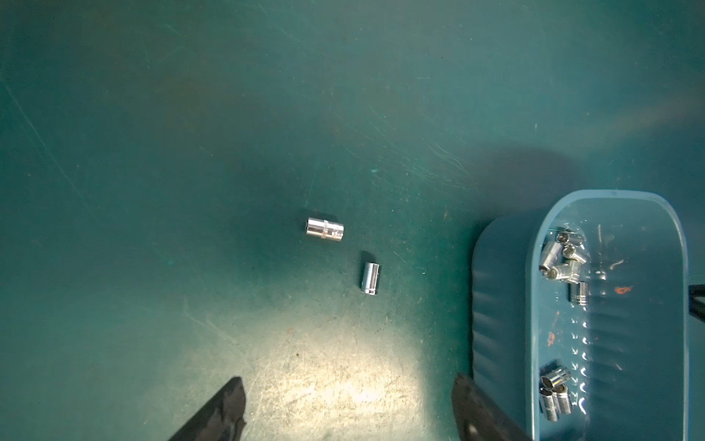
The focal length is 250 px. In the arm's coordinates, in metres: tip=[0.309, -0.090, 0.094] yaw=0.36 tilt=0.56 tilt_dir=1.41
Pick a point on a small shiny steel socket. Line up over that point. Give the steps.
Small shiny steel socket: at (321, 228)
Going straight down, the gripper lands at: (316, 308)
Offset right in the picture ≈ 0.002 m
Offset up in the picture ≈ 0.051 m
Picture right, in the arm's axes = (cos(yaw), sin(yaw)) = (cos(0.36), sin(0.36)) = (0.936, 0.352)
Picture up, in the arm's axes = (-sin(yaw), cos(yaw)) = (-0.352, 0.936)
Move = offset right × picture right + offset up × picture up = 0.002 × (0.936, 0.352) + 0.051 × (-0.352, 0.936) = (-0.016, 0.048) m
Target = tip + move = (0.309, -0.090) + (-0.016, 0.048) = (0.293, -0.042) m
Length of the move = √((-0.016)² + 0.048²) = 0.051 m
Lined up to begin with (within 0.02 m)? 0.051 ≥ 0.02, so no
